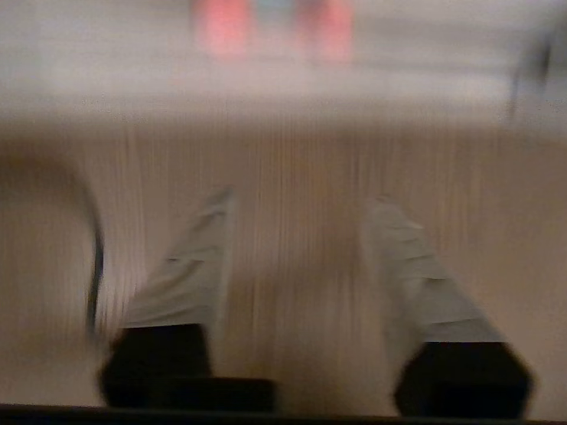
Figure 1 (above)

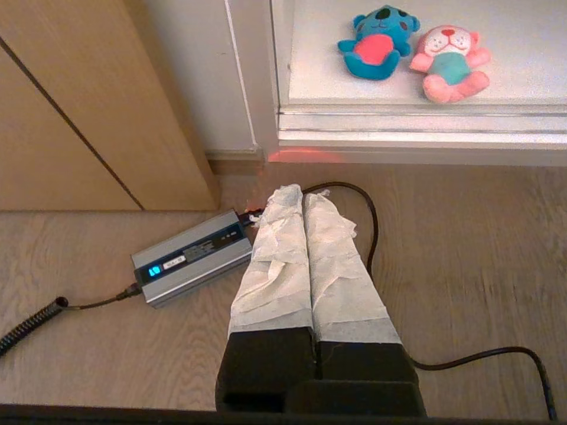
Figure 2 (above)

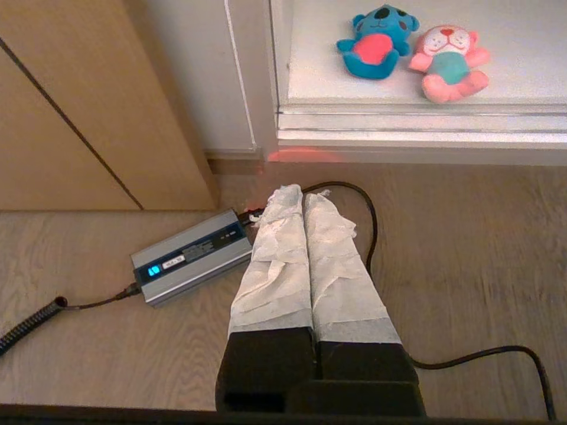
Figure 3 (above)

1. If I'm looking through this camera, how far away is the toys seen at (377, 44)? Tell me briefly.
The toys seen at (377, 44) sit 78.3 centimetres from the camera.
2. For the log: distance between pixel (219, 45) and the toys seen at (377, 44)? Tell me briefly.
Pixel (219, 45) and the toys seen at (377, 44) are 36.9 centimetres apart.
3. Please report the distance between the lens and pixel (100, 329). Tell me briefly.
In camera coordinates, pixel (100, 329) has a depth of 70.7 centimetres.
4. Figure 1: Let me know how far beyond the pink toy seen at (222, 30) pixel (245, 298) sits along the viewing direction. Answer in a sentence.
Relative to the camera, pixel (245, 298) is deeper than the pink toy seen at (222, 30) by 20.9 centimetres.
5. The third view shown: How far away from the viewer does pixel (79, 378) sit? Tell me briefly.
The depth of pixel (79, 378) is 67.2 centimetres.
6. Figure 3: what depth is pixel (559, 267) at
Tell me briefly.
Pixel (559, 267) sits 73.4 centimetres from the camera.
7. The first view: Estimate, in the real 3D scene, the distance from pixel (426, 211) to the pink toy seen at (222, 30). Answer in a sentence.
Taking depth into account, pixel (426, 211) and the pink toy seen at (222, 30) are 46.1 centimetres apart.
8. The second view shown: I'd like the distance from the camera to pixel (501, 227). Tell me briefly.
Pixel (501, 227) sits 77.0 centimetres from the camera.
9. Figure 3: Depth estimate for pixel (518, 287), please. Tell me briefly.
The distance between the lens and pixel (518, 287) is 71.9 centimetres.
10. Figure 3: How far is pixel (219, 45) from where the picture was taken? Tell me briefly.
The scene depth at pixel (219, 45) is 56.2 centimetres.
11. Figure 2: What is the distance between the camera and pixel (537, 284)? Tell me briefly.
Pixel (537, 284) lies at roughly 72.1 centimetres from the camera.
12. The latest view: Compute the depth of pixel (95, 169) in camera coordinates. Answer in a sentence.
From the look of it, pixel (95, 169) is 64.6 centimetres from the camera.
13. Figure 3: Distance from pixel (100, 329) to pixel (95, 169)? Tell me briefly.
The distance separating pixel (95, 169) and pixel (100, 329) is roughly 30.5 centimetres.
